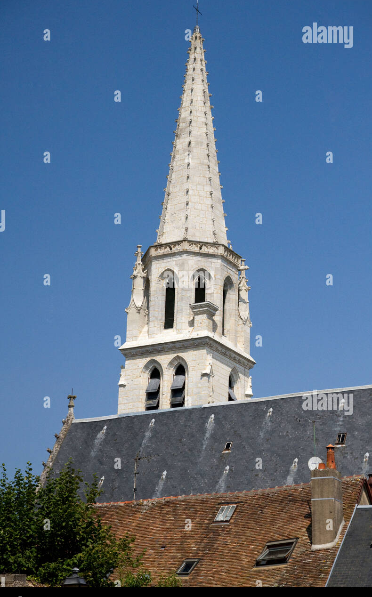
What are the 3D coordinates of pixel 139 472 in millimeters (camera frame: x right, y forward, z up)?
(-1935, 43198, -7258)

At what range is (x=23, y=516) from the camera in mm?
34458

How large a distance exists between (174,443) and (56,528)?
1180 cm

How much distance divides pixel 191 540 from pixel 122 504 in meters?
5.09

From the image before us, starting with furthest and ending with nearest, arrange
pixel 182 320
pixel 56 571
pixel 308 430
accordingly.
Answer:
pixel 182 320, pixel 308 430, pixel 56 571

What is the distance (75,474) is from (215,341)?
507 inches

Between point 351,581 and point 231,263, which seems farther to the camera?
point 231,263

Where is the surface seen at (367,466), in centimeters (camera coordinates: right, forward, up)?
(676, 3865, -629)

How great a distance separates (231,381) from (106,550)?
25.3 meters

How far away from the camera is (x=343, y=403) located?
4116 centimetres

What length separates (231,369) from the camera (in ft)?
183

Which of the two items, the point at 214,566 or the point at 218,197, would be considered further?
the point at 218,197

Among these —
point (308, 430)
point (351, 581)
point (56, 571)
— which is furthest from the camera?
point (308, 430)

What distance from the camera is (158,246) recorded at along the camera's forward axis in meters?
57.7

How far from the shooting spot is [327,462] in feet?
105

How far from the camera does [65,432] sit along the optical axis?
47.8 m

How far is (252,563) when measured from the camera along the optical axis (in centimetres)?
3061

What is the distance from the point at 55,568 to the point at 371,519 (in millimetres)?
9560

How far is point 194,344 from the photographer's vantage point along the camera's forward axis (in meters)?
54.0

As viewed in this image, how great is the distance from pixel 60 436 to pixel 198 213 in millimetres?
16926

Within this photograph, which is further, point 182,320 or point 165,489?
point 182,320

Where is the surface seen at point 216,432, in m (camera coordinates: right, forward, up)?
(1.29, 43.29, -5.60)

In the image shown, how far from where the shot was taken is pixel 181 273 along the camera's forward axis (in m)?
56.3
